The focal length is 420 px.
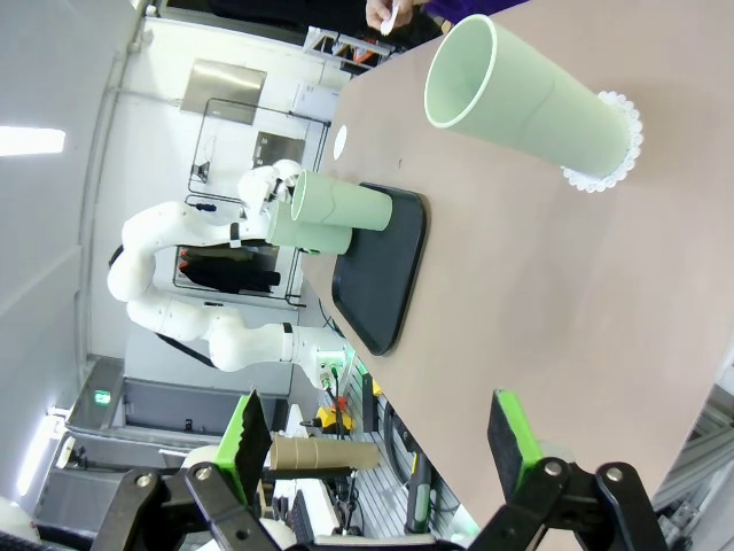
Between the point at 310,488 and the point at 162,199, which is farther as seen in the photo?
the point at 162,199

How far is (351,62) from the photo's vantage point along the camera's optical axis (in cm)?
334.3

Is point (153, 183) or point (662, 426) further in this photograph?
point (153, 183)

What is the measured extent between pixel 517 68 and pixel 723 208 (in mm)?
171

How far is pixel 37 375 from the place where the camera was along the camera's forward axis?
2.846 m

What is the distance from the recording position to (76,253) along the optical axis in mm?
3487

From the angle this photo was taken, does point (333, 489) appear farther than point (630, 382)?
Yes

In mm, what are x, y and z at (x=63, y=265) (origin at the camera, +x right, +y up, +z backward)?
(-2958, 231, -3236)

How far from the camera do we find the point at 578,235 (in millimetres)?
335

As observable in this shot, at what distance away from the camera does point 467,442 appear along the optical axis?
43.6 centimetres

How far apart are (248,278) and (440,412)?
422.2 cm

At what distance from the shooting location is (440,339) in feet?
1.699

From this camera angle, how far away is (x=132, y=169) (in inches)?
147.96

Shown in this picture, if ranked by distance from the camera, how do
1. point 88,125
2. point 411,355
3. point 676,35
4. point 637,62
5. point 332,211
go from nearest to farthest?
point 676,35 → point 637,62 → point 411,355 → point 332,211 → point 88,125

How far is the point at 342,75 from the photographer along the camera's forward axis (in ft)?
13.675

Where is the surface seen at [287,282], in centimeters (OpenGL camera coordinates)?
(-93.7, 7.6, -461.8)

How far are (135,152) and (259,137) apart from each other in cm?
135.7

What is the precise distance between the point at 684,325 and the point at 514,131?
7.12 inches

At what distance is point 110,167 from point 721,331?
15.621ft

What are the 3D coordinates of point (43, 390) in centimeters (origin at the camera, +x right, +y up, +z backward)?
(-310.3, -95.7, -298.1)

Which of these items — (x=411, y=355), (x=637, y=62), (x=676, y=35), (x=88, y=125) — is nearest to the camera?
(x=676, y=35)

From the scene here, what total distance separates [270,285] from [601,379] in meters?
4.464

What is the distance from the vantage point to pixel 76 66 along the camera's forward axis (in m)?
2.424
